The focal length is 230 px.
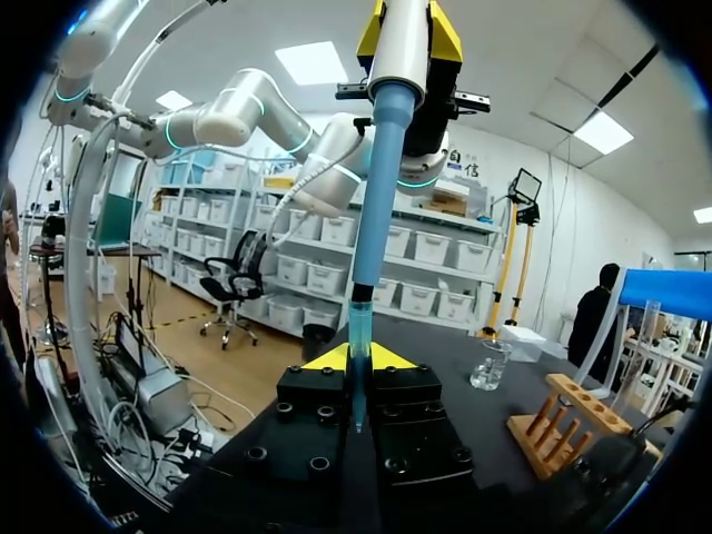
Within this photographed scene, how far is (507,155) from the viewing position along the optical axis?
212.1 centimetres

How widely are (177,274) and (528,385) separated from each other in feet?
11.262

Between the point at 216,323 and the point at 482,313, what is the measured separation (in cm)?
251.1

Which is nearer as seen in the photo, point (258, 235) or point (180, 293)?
point (258, 235)

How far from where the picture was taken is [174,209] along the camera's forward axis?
8.022 ft

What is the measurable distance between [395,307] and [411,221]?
87.6 centimetres

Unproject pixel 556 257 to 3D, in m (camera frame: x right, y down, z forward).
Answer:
(2.228, -0.026, 1.977)

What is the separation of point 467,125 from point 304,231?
2.172m

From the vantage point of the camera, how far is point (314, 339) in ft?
5.694

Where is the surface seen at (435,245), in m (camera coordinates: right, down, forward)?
(0.591, -0.115, 1.788)

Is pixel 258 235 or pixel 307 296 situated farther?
pixel 307 296

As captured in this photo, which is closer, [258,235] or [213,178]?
[258,235]

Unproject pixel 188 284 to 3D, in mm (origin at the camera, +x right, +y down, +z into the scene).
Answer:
(-2117, 301, 2319)

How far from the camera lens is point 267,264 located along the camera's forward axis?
209.7cm

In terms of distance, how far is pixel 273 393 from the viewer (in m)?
1.211

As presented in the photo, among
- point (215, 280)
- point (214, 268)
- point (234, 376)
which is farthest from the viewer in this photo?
point (214, 268)

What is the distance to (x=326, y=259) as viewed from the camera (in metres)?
2.331

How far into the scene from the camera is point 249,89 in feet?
1.159

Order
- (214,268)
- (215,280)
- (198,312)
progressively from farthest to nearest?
(214,268) → (198,312) → (215,280)

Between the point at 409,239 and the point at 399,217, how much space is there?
0.432 metres

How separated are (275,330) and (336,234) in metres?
1.141

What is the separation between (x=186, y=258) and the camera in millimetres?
2578

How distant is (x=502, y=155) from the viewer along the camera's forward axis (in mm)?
2134
